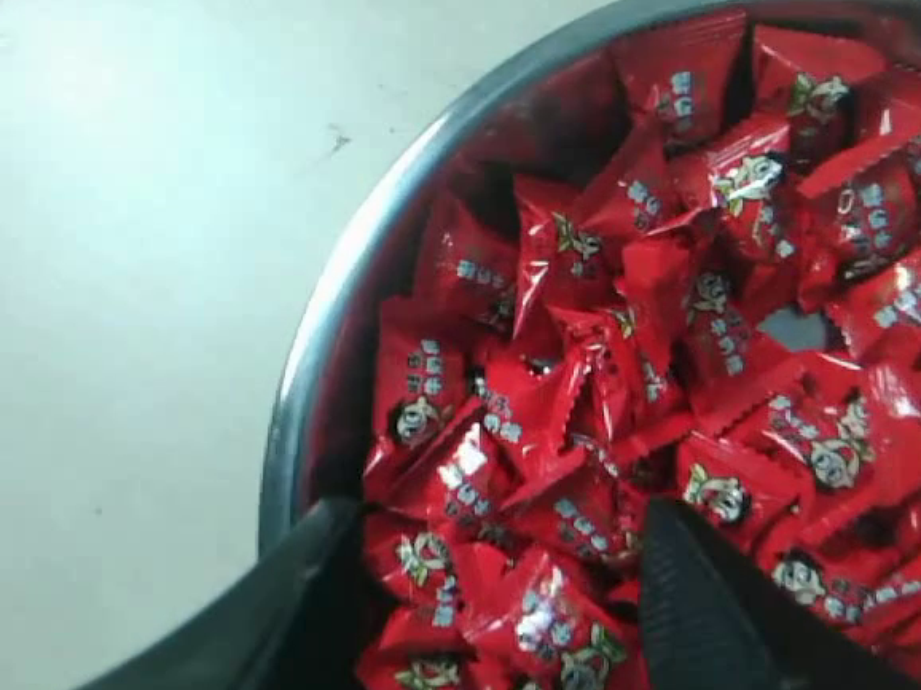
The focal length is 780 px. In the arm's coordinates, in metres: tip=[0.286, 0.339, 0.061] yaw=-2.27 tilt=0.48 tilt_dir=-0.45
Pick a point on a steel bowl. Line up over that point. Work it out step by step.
Steel bowl: pixel (521, 118)
Where the gripper would land: (527, 520)
Error right in the image ≈ -0.003 m
Error up in the image ≈ 0.089 m
Image right, in the arm's axes = (cos(yaw), sin(yaw)) = (cos(-2.27), sin(-2.27)) = (-0.644, -0.765)
Image up, in the arm's axes = (-sin(yaw), cos(yaw)) = (0.765, -0.644)
Move = error right * image right + error up * image up = -0.003 * (-0.644, -0.765) + 0.089 * (0.765, -0.644) = (0.070, -0.055) m
Goal = tip + move = (0.286, 0.339) + (0.070, -0.055) = (0.356, 0.284) m
Length of the move = sqrt(0.070^2 + (-0.055)^2) = 0.089 m
Lined up to begin with (within 0.02 m)? 0.089 >= 0.02, so no
